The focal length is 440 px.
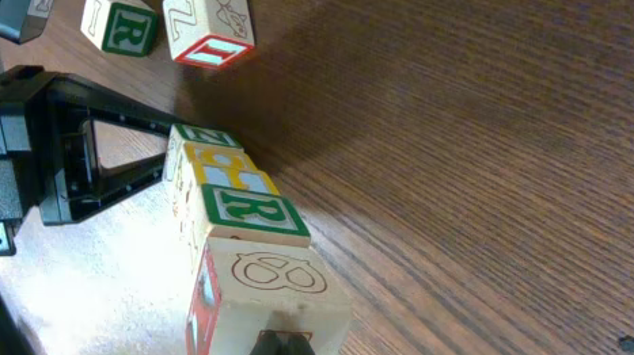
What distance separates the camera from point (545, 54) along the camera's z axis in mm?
142

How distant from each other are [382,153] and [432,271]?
0.159 ft

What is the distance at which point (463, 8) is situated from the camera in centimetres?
15.6

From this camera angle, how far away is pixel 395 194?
0.17 m

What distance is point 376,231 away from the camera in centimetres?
17.9

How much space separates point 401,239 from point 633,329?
0.07 m

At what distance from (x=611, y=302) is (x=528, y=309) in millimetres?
22

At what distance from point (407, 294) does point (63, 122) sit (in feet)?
0.54

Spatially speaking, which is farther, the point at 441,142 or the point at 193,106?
the point at 193,106

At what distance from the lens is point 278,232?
12.6 centimetres

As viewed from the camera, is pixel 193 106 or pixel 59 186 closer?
pixel 59 186

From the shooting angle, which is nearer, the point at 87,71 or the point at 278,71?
the point at 278,71

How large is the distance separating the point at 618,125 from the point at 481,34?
0.162 feet

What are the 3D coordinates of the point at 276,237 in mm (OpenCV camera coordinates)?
(-12, 17, 125)

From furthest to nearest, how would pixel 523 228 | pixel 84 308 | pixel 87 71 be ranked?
pixel 84 308 → pixel 87 71 → pixel 523 228

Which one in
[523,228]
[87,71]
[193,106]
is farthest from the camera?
[87,71]

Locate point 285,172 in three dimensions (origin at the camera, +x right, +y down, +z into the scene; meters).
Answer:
(-0.015, -0.002, 0.207)

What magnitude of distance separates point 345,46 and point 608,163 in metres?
0.10

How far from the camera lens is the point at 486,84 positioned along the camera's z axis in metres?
0.15

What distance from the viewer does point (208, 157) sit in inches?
6.86

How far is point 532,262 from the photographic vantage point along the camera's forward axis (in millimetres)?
145

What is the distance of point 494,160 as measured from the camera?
0.497ft

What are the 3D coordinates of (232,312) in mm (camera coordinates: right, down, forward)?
(-18, 28, 89)
